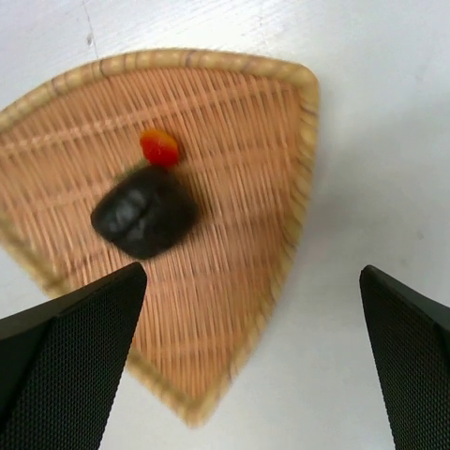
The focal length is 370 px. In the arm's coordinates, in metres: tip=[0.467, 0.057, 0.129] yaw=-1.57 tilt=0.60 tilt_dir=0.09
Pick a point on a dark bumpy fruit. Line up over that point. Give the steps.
Dark bumpy fruit: pixel (147, 213)
Where the gripper would land: (267, 212)
Gap right in the picture ≈ -0.070 m
Gap up in the picture ≈ 0.006 m
Picture right, in the arm's axes = (cos(yaw), sin(yaw)) = (cos(-1.57), sin(-1.57)) = (0.001, -1.000)
Picture up, in the arm's axes = (-sin(yaw), cos(yaw)) = (1.000, 0.001)
Move = gap right · picture right + gap up · picture up = -0.070 · (0.001, -1.000) + 0.006 · (1.000, 0.001) = (0.006, 0.070) m
Goal = tip + move = (0.467, 0.057) + (0.006, 0.070) = (0.473, 0.127) m
Distance to move = √(0.006² + 0.070²) = 0.070 m
Lined up before moving (within 0.02 m)? 0.070 ≥ 0.02, so no
